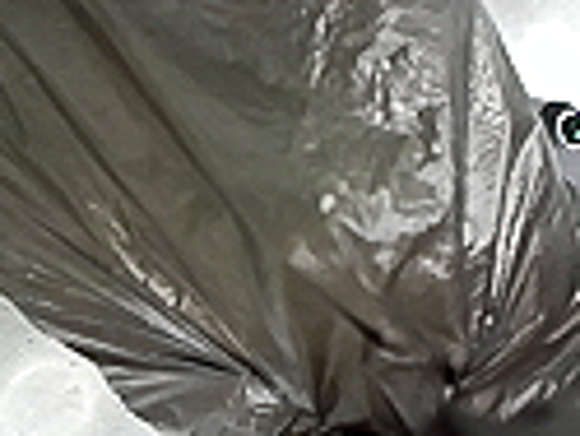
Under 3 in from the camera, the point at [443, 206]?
nope

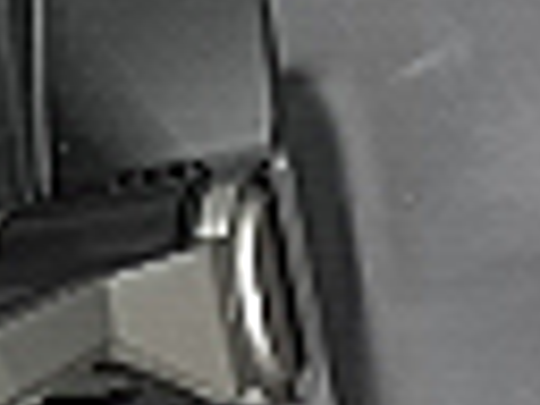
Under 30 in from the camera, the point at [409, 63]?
yep

